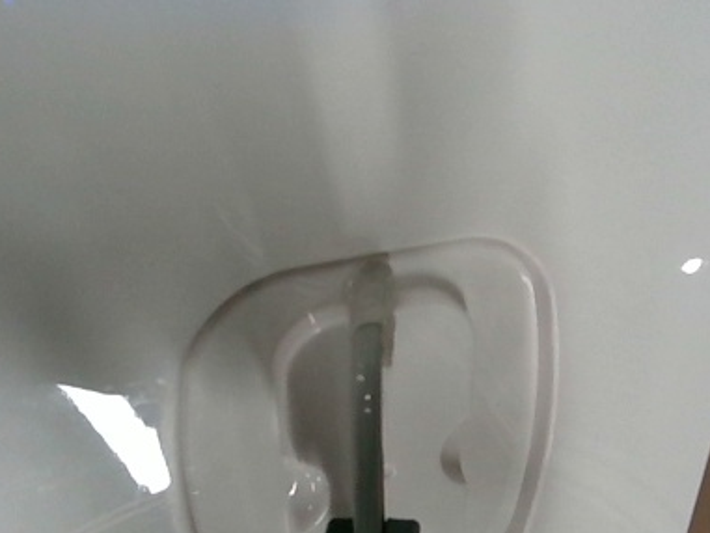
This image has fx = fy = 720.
Prompt: Estimate depth: the handle at column 368, row 369. A rough figure will do. Spell it out.
Response: Fourteen centimetres

Prompt: Is it pixel column 621, row 276 or pixel column 15, row 79 that's farther from the camera?
Response: Pixel column 621, row 276

Prompt: does the camera sit more than 10 centimetres from pixel column 457, row 43
Return a boolean.
Response: True

Prompt: How much distance separates the camera from pixel column 97, row 507? A rough figure will do. Spell it out.
Response: Nineteen centimetres

